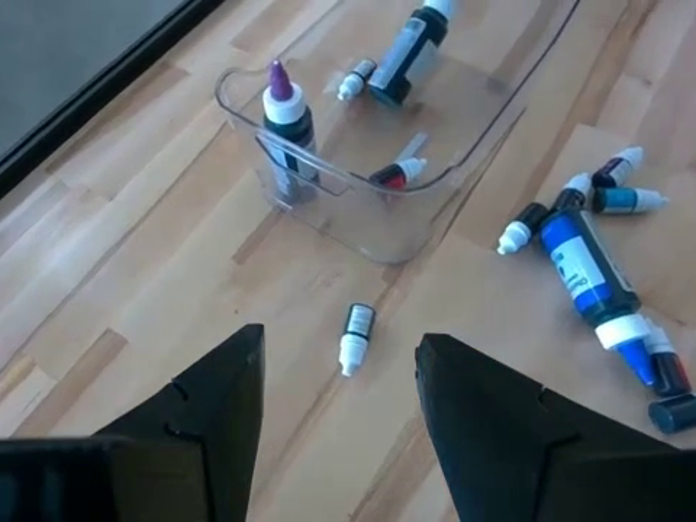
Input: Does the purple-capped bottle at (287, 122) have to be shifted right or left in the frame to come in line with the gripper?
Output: Right.
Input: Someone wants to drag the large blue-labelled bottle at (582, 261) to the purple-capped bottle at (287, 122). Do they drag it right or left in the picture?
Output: Left.
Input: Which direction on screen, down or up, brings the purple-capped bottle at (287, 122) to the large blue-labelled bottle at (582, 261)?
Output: Down.
